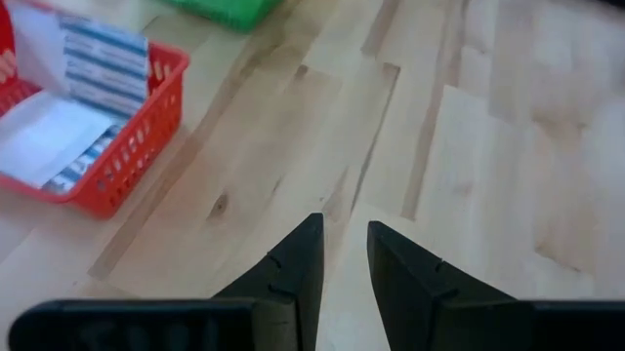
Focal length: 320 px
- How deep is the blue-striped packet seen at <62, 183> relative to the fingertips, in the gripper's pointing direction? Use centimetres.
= 7.5
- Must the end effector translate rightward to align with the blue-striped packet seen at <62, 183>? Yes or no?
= No
